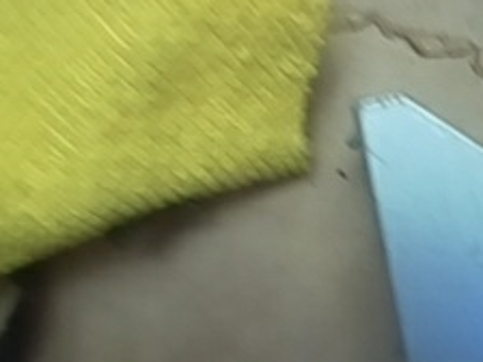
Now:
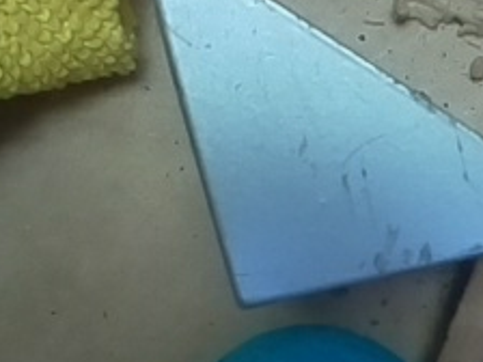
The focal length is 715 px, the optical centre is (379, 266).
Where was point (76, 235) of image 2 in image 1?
[246, 310]
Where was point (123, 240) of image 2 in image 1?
[287, 315]
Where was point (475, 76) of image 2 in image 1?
out of view
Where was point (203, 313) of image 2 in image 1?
out of view
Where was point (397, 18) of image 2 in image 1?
out of view
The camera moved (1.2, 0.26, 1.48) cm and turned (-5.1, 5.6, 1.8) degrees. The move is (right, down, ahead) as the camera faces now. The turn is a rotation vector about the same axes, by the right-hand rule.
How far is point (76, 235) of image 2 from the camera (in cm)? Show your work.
Same point in image 1: (246, 310)
Lens distortion: small
With the camera's turn undone = (246, 310) rotated by (5.1, -5.6, -1.8) degrees = (173, 252)
Disparity in x = 173 - 76 = 97 px
Pixels from centre = 173 - 379 = -206 px
Depth = (focal length * move right - pixels from centre * move ahead) / disparity = (715 * 1.2 - (-206) * 1.48) / 97 = (858 - (-304.88)) / 97 = 1162.88 / 97 = 12.0 cm
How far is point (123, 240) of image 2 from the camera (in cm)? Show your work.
Same point in image 1: (287, 315)
Lens distortion: small
With the camera's turn undone = (287, 315) rotated by (5.1, -5.6, -1.8) degrees = (216, 256)
Disparity in x = 216 - 123 = 93 px
Pixels from centre = 216 - 379 = -163 px
Depth = (focal length * move right - pixels from centre * move ahead) / disparity = (715 * 1.2 - (-163) * 1.48) / 93 = (858 - (-241.24)) / 93 = 1099.24 / 93 = 11.8 cm
